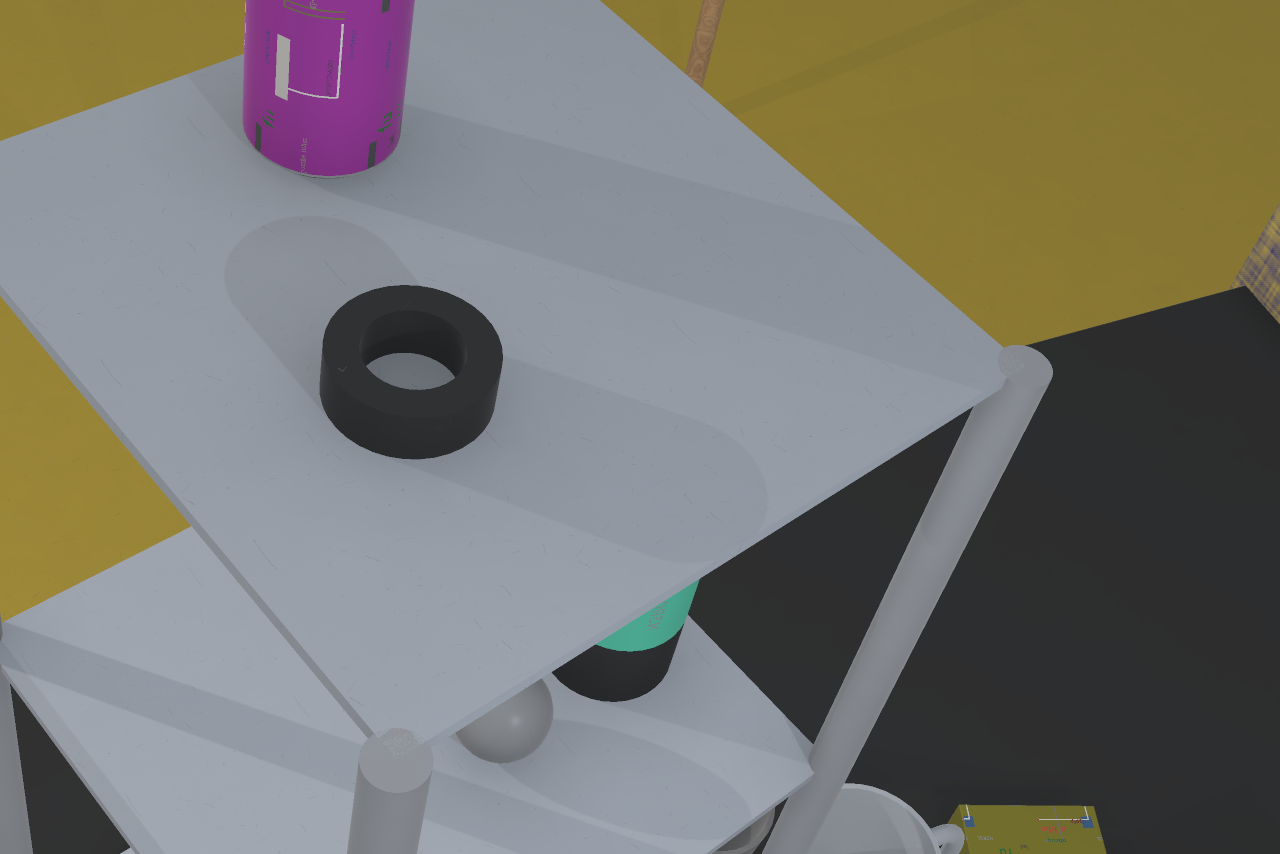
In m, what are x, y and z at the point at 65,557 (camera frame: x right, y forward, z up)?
(-0.604, 1.963, -0.137)

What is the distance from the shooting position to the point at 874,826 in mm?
1028

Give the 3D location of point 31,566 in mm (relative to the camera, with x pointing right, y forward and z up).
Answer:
(-635, 1948, -145)

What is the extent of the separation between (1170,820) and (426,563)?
75.8 cm

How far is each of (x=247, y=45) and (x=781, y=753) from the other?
0.391 meters

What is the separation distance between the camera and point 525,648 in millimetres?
517

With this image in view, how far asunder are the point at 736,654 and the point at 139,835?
0.505m

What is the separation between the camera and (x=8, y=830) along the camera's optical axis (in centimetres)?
89.2

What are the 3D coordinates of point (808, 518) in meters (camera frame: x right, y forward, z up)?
(0.113, 1.255, -0.061)

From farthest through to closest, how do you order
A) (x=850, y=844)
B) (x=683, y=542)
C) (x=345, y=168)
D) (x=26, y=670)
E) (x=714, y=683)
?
1. (x=850, y=844)
2. (x=714, y=683)
3. (x=26, y=670)
4. (x=345, y=168)
5. (x=683, y=542)

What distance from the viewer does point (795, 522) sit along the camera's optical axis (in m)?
1.251

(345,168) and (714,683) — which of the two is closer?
(345,168)

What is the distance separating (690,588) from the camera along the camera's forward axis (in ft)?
2.536

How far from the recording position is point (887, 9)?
287.3 centimetres

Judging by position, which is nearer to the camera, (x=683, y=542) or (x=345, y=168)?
(x=683, y=542)

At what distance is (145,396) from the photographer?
0.550m

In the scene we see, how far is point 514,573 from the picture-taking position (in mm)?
532

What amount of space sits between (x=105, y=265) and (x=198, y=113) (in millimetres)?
79

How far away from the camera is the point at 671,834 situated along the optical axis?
2.562 feet

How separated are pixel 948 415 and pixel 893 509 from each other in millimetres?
675

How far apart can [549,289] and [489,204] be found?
1.68 inches

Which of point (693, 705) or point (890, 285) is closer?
point (890, 285)

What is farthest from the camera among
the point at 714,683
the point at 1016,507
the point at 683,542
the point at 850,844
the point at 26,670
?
the point at 1016,507
